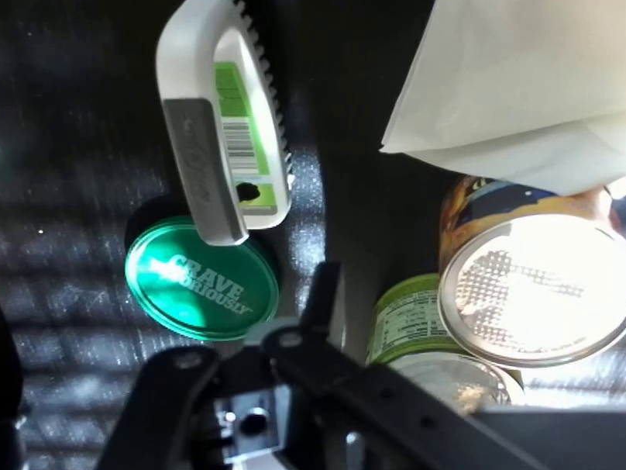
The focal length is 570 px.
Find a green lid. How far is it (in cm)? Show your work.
Location: (205, 288)
Endpoints: (128, 254), (276, 309)
Apparent span = √((276 − 128)² + (309 − 254)²) = 158 px
True span ≈ 8.7 cm
Distance from the camera = focal length × true span ÷ apparent span = 570 × 8.7 ÷ 158 = 31.4 cm
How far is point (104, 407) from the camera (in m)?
0.404
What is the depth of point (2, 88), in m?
0.275
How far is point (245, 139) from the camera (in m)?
0.246
